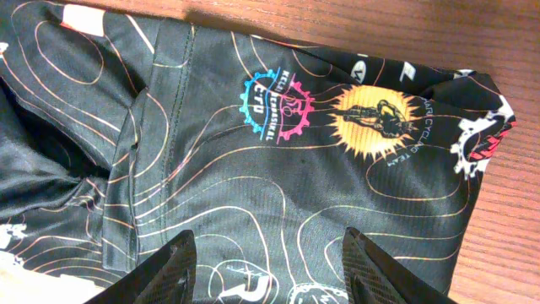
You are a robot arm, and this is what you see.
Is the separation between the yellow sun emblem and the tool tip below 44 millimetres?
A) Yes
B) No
B
